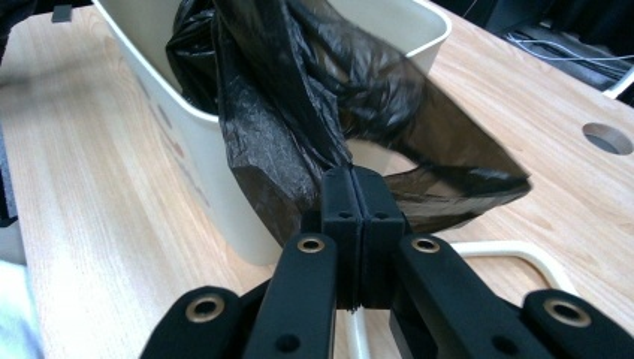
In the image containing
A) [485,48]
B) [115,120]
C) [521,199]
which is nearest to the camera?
[521,199]

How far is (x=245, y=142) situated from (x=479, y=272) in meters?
0.210

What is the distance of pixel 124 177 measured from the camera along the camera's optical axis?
275mm

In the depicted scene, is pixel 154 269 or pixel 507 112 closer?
pixel 154 269

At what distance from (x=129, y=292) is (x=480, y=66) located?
1.505 feet

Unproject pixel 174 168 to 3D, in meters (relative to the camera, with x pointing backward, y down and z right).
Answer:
(-0.284, -0.009, -0.125)

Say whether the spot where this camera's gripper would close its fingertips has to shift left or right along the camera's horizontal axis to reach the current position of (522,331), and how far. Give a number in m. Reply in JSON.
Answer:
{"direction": "right", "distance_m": 0.022}

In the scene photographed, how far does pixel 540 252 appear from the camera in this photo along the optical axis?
0.818ft

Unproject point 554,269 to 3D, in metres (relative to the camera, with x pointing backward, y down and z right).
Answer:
(-0.242, 0.068, 0.178)

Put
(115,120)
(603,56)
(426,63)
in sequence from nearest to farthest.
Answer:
(426,63), (115,120), (603,56)

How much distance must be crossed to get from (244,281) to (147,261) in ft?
0.235

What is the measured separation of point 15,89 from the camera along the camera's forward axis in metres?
0.337

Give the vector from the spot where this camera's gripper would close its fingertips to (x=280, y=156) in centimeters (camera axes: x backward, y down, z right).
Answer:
(-0.4, -1.5, -2.2)

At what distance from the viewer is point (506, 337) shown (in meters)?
0.048

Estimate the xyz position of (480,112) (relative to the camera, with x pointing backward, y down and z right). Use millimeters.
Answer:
(-363, -74, 184)

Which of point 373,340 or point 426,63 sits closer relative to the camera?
point 426,63

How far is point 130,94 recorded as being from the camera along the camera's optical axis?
0.343 m

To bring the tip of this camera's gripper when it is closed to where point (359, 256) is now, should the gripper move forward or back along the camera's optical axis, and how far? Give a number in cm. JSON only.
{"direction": "back", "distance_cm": 3.2}

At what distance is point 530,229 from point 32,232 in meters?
0.389

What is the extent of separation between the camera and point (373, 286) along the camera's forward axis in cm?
8.1

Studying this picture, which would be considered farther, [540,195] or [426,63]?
[540,195]

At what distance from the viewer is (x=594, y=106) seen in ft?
1.263

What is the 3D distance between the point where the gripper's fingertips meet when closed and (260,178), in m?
0.029

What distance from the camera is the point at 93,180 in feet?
0.887

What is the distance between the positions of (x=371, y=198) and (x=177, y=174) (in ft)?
0.773

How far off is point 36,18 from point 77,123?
0.240m

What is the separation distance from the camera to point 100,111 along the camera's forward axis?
32.4cm
